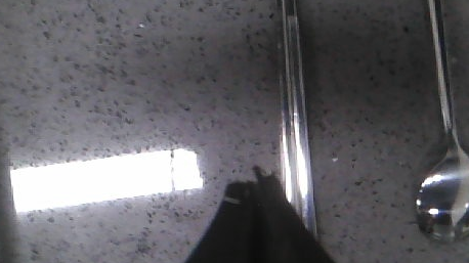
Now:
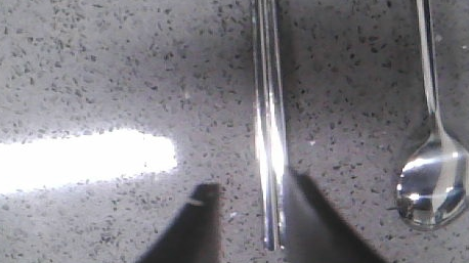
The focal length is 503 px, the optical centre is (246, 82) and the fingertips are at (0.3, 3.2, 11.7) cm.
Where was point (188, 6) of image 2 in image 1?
[219, 35]
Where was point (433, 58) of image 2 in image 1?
[449, 79]
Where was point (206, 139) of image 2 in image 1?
[234, 156]
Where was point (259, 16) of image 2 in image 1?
[284, 43]
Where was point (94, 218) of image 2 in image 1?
[131, 230]
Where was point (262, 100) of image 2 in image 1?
[287, 119]
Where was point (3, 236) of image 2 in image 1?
[48, 247]
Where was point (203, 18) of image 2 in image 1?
[232, 45]
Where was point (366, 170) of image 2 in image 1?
[386, 185]
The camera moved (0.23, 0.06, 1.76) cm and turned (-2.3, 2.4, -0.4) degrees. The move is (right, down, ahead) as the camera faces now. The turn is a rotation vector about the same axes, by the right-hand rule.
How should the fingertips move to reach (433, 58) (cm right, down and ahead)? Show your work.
Match in image 1: (449, 79)
Lens distortion: small
Corrected for the turn = (449, 79) rotated by (2.3, -2.4, 0.4) degrees = (425, 60)
Shift in x = 425 - 433 = -8 px, too small to triangulate
Estimated depth ≈ 22.3 cm
Right of the camera = (x - centre x) · depth / focal length = (433 - 246) · 22.3 / 503 = 8.3 cm
Down from the camera = (y - centre y) · depth / focal length = (58 - 82) · 22.3 / 503 = -1.1 cm
Offset = (right, down, depth) - fingertips = (8.3, -1.1, 22.3) - (0.3, 3.2, 11.7) = (8.0, -4.3, 10.6) cm
Would closing now pinch that exact spot? no
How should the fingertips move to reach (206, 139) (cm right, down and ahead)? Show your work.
Match in image 1: (234, 156)
Lens distortion: small
Corrected for the turn = (234, 156) rotated by (2.3, -2.4, 0.4) degrees = (213, 135)
Shift in x = 213 - 206 = 7 px, too small to triangulate
Estimated depth ≈ 21.9 cm
Right of the camera = (x - centre x) · depth / focal length = (206 - 246) · 21.9 / 503 = -1.7 cm
Down from the camera = (y - centre y) · depth / focal length = (139 - 82) · 21.9 / 503 = 2.5 cm
Offset = (right, down, depth) - fingertips = (-1.7, 2.5, 21.9) - (0.3, 3.2, 11.7) = (-2.0, -0.7, 10.2) cm
Would closing now pinch that exact spot? no
